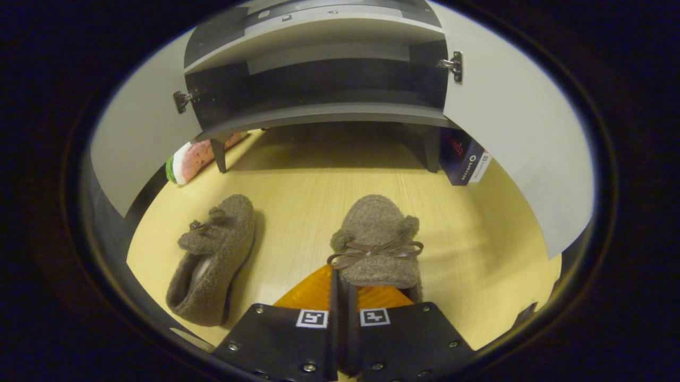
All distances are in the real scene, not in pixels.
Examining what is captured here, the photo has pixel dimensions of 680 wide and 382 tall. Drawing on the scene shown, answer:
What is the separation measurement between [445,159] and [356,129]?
9.95 inches

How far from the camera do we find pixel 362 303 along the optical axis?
0.081 metres

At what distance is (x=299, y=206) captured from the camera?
253 millimetres

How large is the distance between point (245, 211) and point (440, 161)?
356 millimetres

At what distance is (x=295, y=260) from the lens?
0.627ft

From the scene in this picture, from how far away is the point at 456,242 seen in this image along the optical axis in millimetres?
184

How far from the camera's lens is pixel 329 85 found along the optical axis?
1.301 ft

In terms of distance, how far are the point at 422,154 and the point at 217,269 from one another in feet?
1.350

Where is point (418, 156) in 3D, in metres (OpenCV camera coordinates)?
(0.163, -0.093, 0.323)

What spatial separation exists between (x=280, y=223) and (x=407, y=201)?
19.0 cm

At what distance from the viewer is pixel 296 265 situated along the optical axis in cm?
18.6

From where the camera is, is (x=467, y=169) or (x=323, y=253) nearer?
(x=323, y=253)

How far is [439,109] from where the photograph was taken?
0.223m

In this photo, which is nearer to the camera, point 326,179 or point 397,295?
point 397,295

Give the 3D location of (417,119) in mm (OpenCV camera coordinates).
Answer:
(105, -119, 197)

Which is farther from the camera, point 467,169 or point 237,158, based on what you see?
point 237,158

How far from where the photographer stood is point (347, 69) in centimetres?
34.8

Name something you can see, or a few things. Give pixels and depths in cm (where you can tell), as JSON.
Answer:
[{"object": "dark blue box", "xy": [467, 159], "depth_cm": 21.0}, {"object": "bow-topped shoe", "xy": [377, 233]}, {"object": "shoe cabinet", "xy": [319, 114], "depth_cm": 21.2}]
